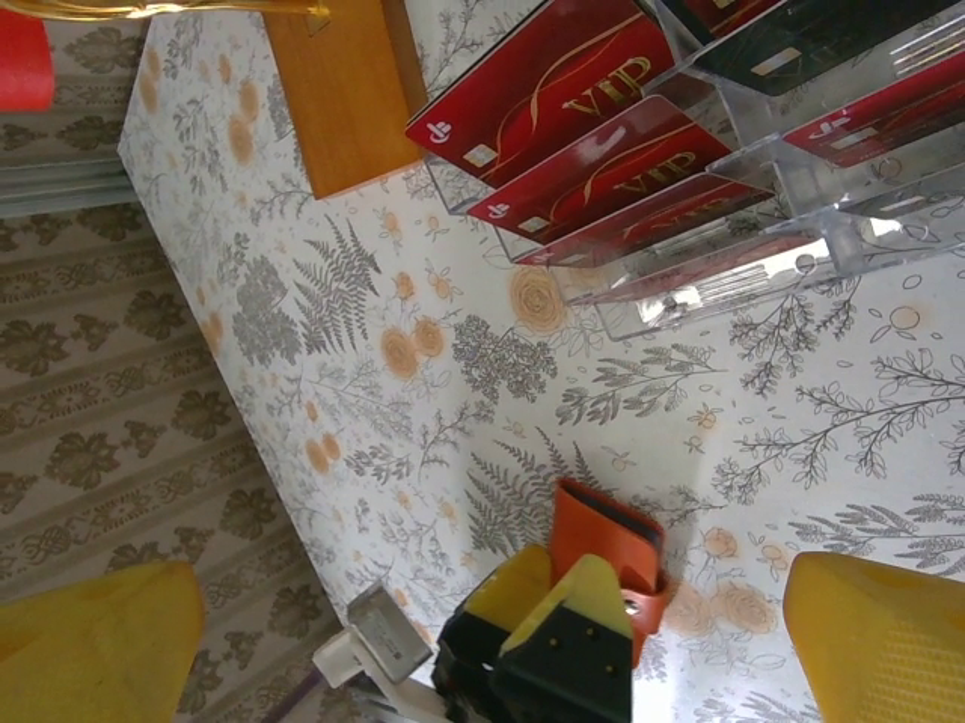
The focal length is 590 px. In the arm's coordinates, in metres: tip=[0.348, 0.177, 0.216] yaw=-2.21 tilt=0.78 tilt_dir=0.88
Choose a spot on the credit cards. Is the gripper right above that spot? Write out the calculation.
Credit cards: pixel (560, 73)
Where the gripper would land: (852, 300)
Gap right in the image ≈ -0.067 m
Gap up in the image ≈ 0.080 m
Image right, in the arm's axes = (cos(yaw), sin(yaw)) = (cos(-2.21), sin(-2.21)) = (-0.597, -0.803)
Image up, in the arm's axes = (-sin(yaw), cos(yaw)) = (0.803, -0.597)
Move = gap right × image right + gap up × image up = -0.067 × (-0.597, -0.803) + 0.080 × (0.803, -0.597) = (0.104, 0.006) m
New position = tip + move = (0.348, 0.177) + (0.104, 0.006) = (0.452, 0.183) m
Distance to move = √(0.104² + 0.006²) = 0.104 m
Lined up (within 0.02 m)? 0.104 ≥ 0.02, so no
